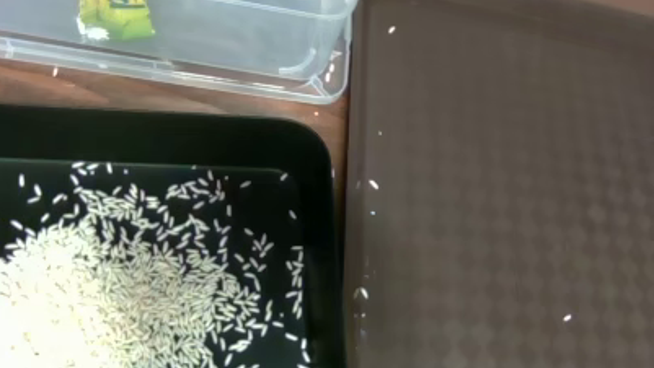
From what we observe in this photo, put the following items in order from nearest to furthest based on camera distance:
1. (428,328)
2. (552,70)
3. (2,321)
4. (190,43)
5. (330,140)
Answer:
1. (2,321)
2. (428,328)
3. (190,43)
4. (330,140)
5. (552,70)

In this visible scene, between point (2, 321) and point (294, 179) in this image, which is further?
point (294, 179)

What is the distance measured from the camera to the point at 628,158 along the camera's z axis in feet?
1.275

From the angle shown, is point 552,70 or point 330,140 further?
point 552,70

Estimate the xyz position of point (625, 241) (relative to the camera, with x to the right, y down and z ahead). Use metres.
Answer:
(0.198, 0.039, 0.355)

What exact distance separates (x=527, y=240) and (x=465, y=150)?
0.070 metres

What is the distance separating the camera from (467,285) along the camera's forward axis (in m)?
0.314

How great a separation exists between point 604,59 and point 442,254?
23.2 centimetres

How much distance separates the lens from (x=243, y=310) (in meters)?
0.277

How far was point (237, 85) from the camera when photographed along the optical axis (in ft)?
1.104

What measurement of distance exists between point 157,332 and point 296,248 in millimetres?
88

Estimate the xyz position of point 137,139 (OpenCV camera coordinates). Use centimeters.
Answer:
(-10.3, -2.4, 28.7)

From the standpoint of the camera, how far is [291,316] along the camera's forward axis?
0.282m

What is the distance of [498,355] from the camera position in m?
0.299

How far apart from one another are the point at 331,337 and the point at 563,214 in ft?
0.601

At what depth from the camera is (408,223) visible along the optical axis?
0.323m

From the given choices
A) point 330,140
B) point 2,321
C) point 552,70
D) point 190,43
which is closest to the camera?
point 2,321

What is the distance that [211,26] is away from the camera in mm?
304

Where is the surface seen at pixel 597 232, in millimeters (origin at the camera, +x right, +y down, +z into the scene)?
(179, 32, 353)

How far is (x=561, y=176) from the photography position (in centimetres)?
36.7

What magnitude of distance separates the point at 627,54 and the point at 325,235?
0.310 metres

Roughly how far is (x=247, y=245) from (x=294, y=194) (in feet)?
0.141

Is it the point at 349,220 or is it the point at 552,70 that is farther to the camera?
the point at 552,70
